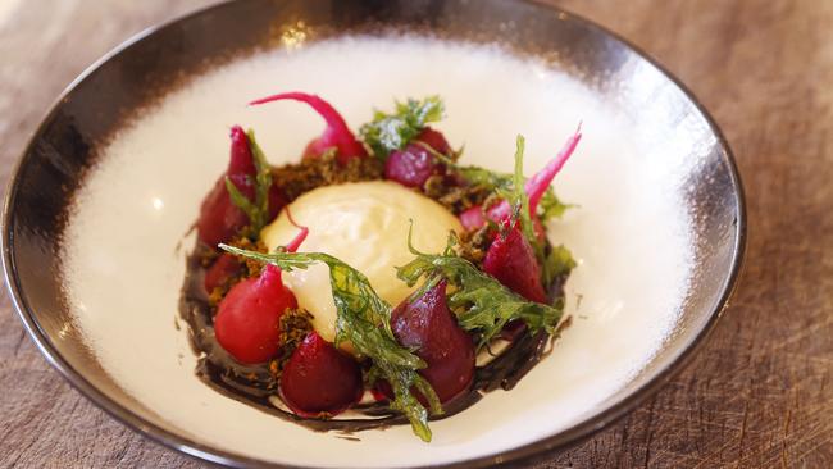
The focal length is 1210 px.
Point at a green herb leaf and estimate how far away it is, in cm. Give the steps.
Position in the image: (365, 332)
Opposite edges: (224, 245), (435, 411)
Size in the image = √((435 − 224)² + (411 − 245)²) = 268 px
Physical size ≈ 8.6 cm
Distance = focal length × physical size / size in the image = 1210 × 8.6 / 268 = 38.8 cm
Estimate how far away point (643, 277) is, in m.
0.42
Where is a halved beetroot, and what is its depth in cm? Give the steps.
Position in the image: (436, 342)
Opposite edges: (415, 299), (459, 394)
Size in the image = √((459 − 415)² + (394 − 299)²) = 105 px
Physical size ≈ 3.3 cm
Distance = focal length × physical size / size in the image = 1210 × 3.3 / 105 = 38.0 cm
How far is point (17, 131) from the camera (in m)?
0.53
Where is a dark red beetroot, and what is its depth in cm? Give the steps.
Position in the image: (255, 313)
Opposite edges: (233, 356), (301, 228)
Size in the image = √((301 − 233)² + (356 − 228)²) = 145 px
Physical size ≈ 4.9 cm
Distance = focal length × physical size / size in the image = 1210 × 4.9 / 145 = 40.9 cm
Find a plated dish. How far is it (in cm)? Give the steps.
Position in the image: (373, 273)
Opposite edges: (185, 296), (569, 254)
Size in the image = √((569 − 185)² + (296 − 254)²) = 386 px
Physical size ≈ 13.3 cm
Distance = focal length × physical size / size in the image = 1210 × 13.3 / 386 = 41.7 cm
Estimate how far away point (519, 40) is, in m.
0.49
